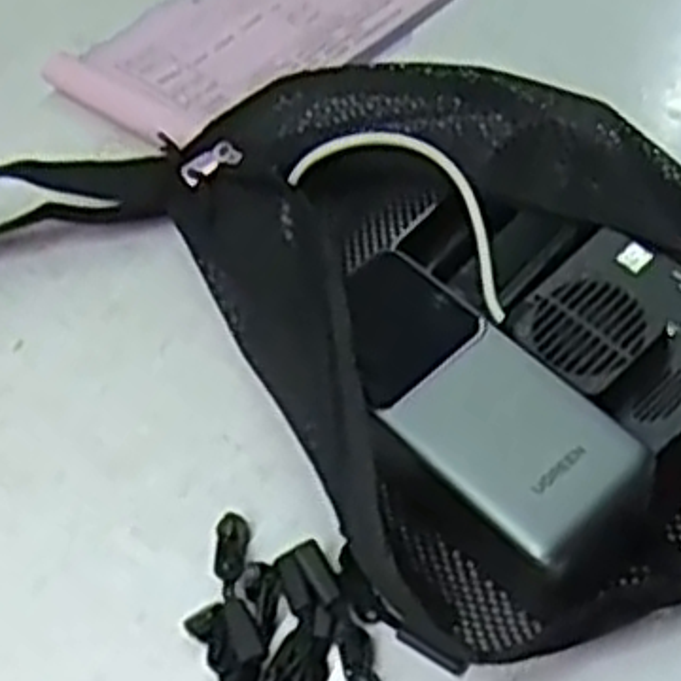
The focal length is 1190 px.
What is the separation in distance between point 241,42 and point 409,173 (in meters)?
0.15

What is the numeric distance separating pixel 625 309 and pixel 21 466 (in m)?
0.23

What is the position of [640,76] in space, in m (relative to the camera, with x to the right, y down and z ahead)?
(0.150, -0.133, 0.582)

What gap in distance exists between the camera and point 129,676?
0.39 m

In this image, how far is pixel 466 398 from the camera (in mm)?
383

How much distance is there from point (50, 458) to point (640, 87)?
13.25 inches

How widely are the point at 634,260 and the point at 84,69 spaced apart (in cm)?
28.6

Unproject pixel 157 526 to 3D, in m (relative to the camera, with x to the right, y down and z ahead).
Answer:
(-0.063, 0.065, 0.422)

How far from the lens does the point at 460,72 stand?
513 mm

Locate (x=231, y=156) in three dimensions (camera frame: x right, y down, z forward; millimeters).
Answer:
(-43, -74, 476)

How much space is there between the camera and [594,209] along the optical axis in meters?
0.43

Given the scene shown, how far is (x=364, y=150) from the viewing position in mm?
470

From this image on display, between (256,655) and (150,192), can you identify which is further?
(150,192)

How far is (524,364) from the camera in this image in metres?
0.39

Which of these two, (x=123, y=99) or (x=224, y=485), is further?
(x=123, y=99)

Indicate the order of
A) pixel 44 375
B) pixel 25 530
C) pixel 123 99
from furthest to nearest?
pixel 123 99, pixel 44 375, pixel 25 530

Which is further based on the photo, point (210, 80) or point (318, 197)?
point (210, 80)

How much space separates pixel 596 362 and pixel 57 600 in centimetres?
19.7

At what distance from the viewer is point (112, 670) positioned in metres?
0.39

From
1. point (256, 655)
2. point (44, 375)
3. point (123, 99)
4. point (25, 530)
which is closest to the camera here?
point (256, 655)

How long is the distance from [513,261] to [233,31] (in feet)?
0.66

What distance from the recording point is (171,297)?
481mm

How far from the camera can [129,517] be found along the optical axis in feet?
1.40
